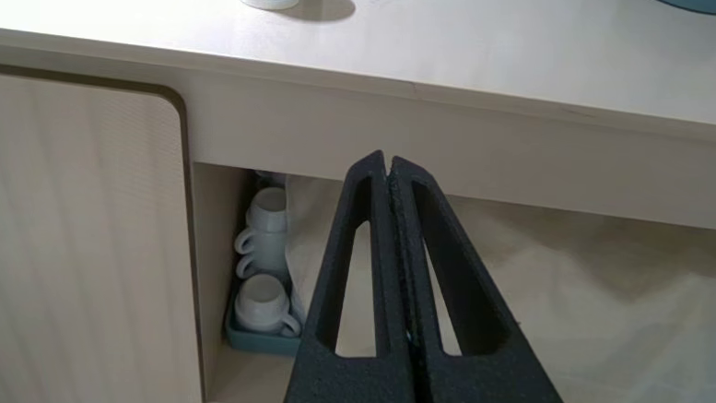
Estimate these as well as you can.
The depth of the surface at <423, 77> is 438 mm.
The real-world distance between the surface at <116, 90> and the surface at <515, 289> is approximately 510 mm.
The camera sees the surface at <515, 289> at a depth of 737 mm.
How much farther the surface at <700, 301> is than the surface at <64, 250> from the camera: 180 mm.
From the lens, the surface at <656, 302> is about 736 mm away.
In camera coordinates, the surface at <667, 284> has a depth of 734 mm.
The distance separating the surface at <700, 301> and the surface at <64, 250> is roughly 715 mm.
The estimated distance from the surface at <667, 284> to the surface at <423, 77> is 478 mm.
